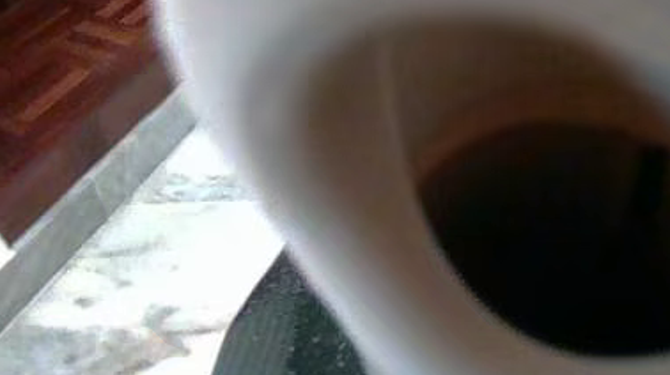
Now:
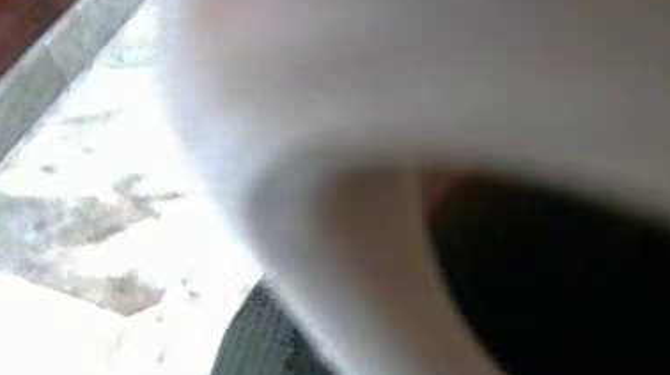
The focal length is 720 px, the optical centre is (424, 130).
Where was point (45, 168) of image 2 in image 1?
[79, 301]
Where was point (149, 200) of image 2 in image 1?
[180, 335]
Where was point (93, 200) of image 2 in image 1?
[124, 334]
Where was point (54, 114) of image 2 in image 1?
[92, 246]
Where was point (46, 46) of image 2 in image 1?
[91, 181]
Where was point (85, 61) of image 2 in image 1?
[127, 194]
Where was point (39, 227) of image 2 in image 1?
[69, 361]
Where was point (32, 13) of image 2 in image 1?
[81, 150]
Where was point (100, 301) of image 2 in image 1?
out of view
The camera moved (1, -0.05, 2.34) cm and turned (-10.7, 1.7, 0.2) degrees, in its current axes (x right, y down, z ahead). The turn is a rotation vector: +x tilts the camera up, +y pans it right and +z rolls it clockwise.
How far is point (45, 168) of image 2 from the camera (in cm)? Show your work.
Same point in image 1: (79, 301)
Lens distortion: small
Without the rotation = (79, 301) rotated by (10.7, -1.7, -0.2) degrees = (62, 166)
Disparity in x = 62 - 45 = 17 px
Pixels from centre = 62 - 424 = -362 px
Depth = (focal length * move right - pixels from centre * move ahead) / disparity = (720 * 1 - (-362) * 2.34) / 17 = (720 - (-847.08)) / 17 = 1567.08 / 17 = 92.2 cm
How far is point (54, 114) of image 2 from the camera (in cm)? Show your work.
Same point in image 1: (92, 246)
Lens distortion: small
Without the rotation = (92, 246) rotated by (10.7, -1.7, -0.2) degrees = (70, 112)
Disparity in x = 70 - 54 = 16 px
Pixels from centre = 70 - 424 = -354 px
Depth = (focal length * move right - pixels from centre * move ahead) / disparity = (720 * 1 - (-354) * 2.34) / 16 = (720 - (-828.36)) / 16 = 1548.36 / 16 = 96.8 cm
